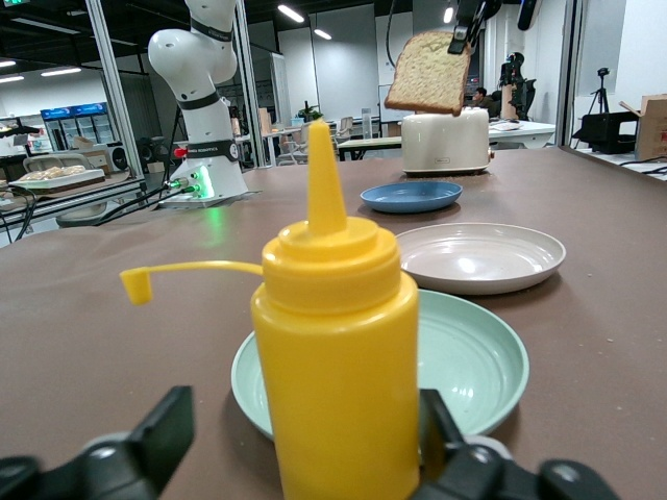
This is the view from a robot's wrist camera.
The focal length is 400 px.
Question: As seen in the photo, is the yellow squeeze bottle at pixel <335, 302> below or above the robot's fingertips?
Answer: The yellow squeeze bottle at pixel <335, 302> appears above the robot's fingertips in the photo.

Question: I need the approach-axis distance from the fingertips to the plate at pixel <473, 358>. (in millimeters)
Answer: 123 millimeters more.

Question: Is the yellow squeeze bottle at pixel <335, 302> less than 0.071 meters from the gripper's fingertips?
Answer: No

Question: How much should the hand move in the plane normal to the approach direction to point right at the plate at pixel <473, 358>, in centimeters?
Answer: The gripper should go 11.1 centimeters right and 3.2 centimeters down.

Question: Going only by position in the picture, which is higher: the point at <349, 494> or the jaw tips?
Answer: The jaw tips are higher in the picture.

